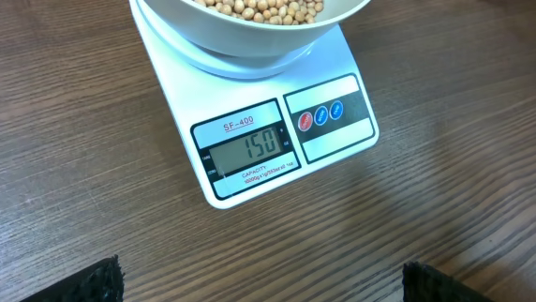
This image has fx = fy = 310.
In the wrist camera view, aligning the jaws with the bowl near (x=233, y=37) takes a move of 2 centimeters to the left and 6 centimeters up.
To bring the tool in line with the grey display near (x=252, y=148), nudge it left.
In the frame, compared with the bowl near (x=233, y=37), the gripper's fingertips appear lower.
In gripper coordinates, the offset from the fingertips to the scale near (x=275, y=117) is 0 centimeters to the right, 1 centimeter up and 15 centimeters forward.
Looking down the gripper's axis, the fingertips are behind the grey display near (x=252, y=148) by 13 centimeters.
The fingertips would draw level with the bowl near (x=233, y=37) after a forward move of 10 centimeters.
